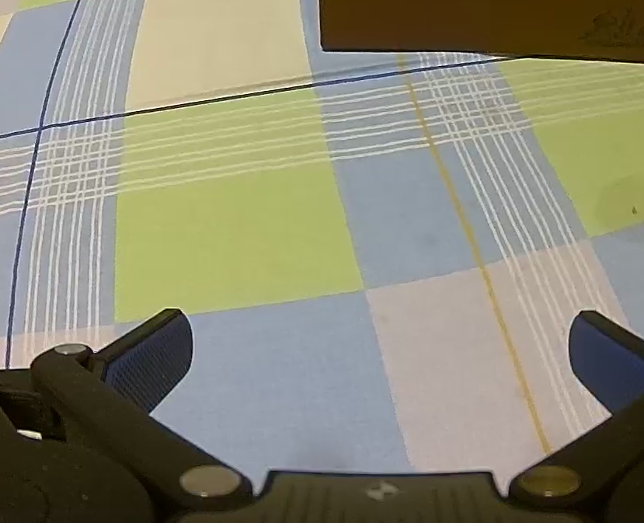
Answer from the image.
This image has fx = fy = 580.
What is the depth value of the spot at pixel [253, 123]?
39.9 cm from the camera.

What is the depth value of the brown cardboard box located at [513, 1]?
37.8 cm from the camera.

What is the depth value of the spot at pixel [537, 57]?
42.6 cm from the camera.

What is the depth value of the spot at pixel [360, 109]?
40.3 cm from the camera.

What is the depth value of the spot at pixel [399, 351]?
31.0 cm from the camera.

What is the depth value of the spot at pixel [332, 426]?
29.0 cm from the camera.

